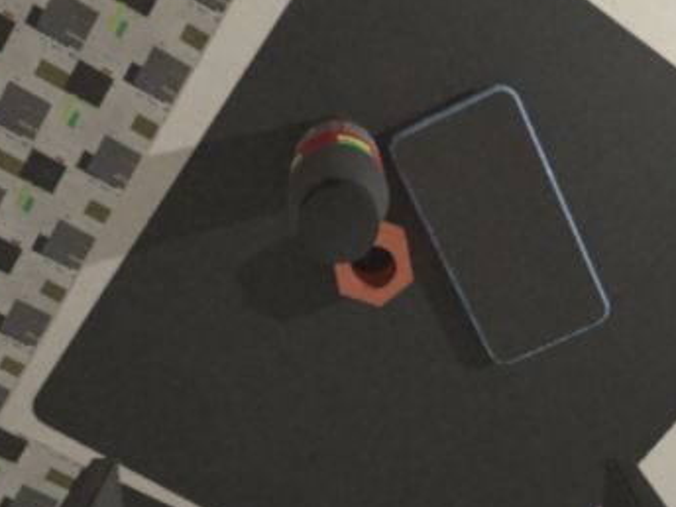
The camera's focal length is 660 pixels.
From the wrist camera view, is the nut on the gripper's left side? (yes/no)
No
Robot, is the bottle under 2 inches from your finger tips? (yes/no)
No
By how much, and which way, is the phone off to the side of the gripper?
Right 2.9 inches
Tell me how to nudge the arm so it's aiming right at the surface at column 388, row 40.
Right 0.6 inches, up 2.9 inches
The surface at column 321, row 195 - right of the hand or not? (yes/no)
No
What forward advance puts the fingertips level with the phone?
8.7 inches
